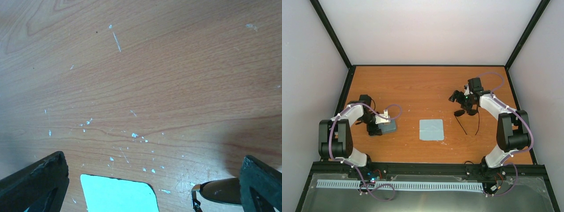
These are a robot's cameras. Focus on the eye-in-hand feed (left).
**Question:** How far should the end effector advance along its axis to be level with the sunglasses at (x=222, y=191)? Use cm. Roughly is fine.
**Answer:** Approx. 1 centimetre.

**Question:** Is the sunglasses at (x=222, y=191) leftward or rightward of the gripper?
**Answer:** Right for the sunglasses at (x=222, y=191).

